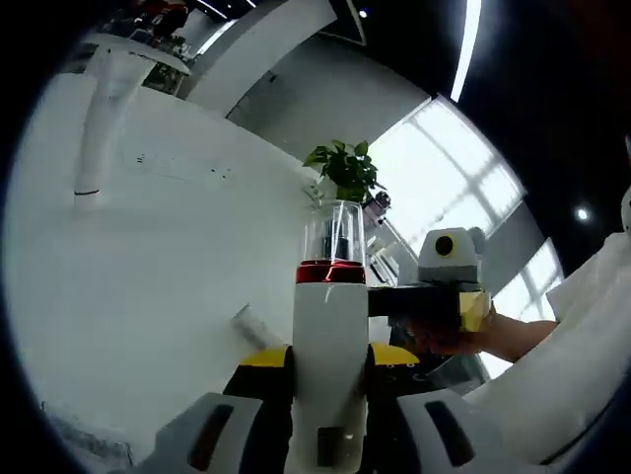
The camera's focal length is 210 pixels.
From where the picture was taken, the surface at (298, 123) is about 95.5 in away.
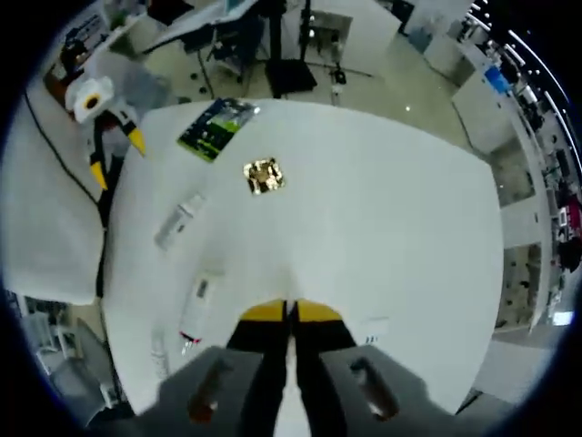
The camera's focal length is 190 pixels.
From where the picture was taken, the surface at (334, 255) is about 12.1 in away.
